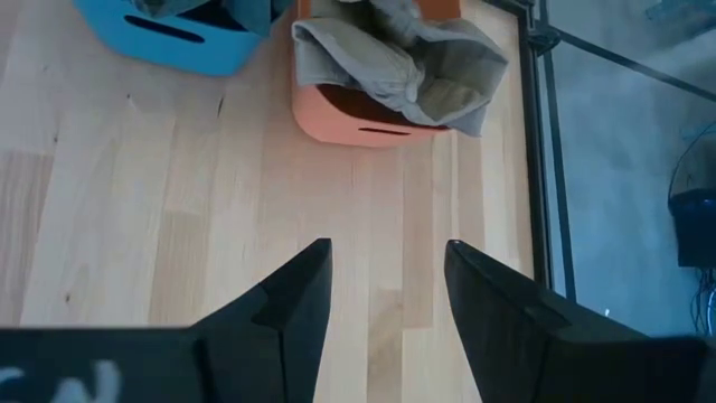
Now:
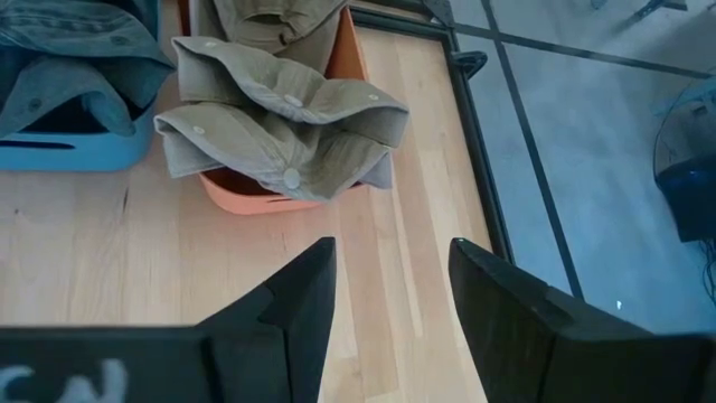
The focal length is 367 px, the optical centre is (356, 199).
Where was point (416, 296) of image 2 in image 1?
hidden
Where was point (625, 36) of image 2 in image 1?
[672, 52]
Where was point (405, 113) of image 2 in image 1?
[504, 64]
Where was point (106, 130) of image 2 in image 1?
[243, 28]
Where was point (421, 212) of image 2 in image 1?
[474, 174]
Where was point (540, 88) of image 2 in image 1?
[577, 90]
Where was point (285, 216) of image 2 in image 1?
[357, 152]
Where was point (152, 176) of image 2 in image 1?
[245, 89]
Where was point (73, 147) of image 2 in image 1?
[202, 41]
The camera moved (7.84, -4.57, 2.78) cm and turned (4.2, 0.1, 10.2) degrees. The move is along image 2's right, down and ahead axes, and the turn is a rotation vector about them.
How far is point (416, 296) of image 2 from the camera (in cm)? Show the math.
Same point in image 1: hidden, so can't triangulate
Depth by eye ≈ 48.3 cm
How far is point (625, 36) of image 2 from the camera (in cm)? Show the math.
Same point in image 1: (672, 52)
Lens distortion: small
With the camera's turn undone = (672, 52) rotated by (-4.2, -0.1, -10.2) degrees = (633, 31)
Parallax in x = 633 - 625 = 8 px, too small to triangulate
Depth by eye ≈ 279.7 cm
